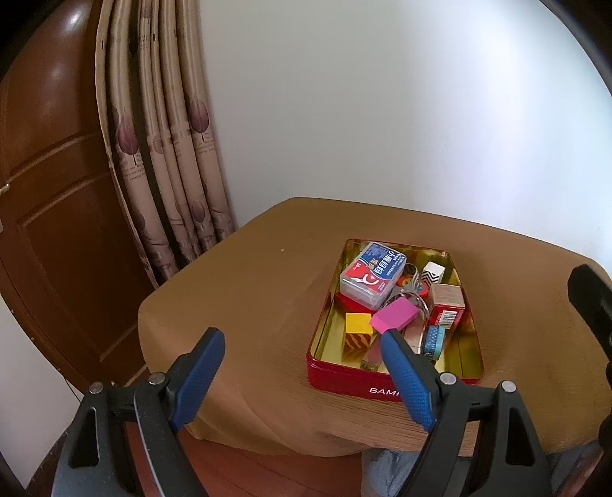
Say which is nearer to the lens: the pink block or point (440, 199).
the pink block
Locate a patterned curtain and estimate the distance from the camera (inches).
(165, 152), 25.4 in
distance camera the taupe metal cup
not in this picture
